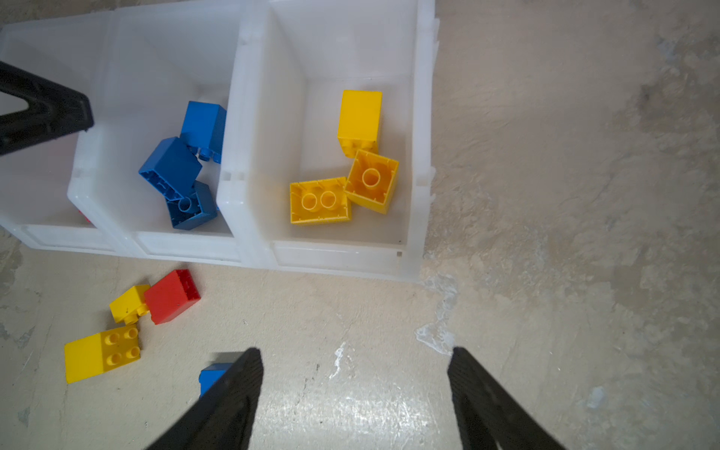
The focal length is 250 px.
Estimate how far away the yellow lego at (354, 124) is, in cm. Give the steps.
Real size ≈ 3.2 cm
Edge pixels: (339, 123), (379, 126)
Apparent size = sqrt((379 - 339)^2 + (126 - 123)^2) = 40 px
Depth = focal length * real size / apparent size = 250 * 3.2 / 40 = 20.0 cm
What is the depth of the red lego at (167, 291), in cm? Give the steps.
Real size ≈ 3.5 cm
Edge pixels: (159, 280), (182, 311)
Apparent size = sqrt((182 - 159)^2 + (311 - 280)^2) = 39 px
Depth = focal length * real size / apparent size = 250 * 3.5 / 39 = 22.4 cm
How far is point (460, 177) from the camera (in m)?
0.215
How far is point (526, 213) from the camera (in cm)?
20.3
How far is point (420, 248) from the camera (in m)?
0.158
